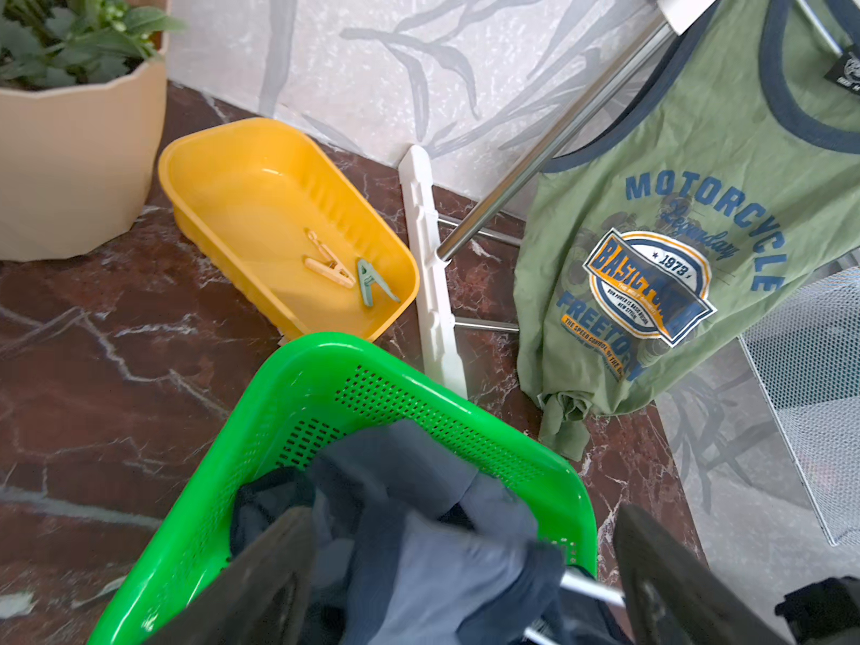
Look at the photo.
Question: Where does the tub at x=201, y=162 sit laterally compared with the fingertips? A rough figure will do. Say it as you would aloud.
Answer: Left two hundred fifty-nine millimetres.

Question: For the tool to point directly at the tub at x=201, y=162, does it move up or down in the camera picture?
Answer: Up.

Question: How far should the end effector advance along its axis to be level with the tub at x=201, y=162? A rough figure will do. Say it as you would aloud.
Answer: Three hundred twenty-two millimetres.

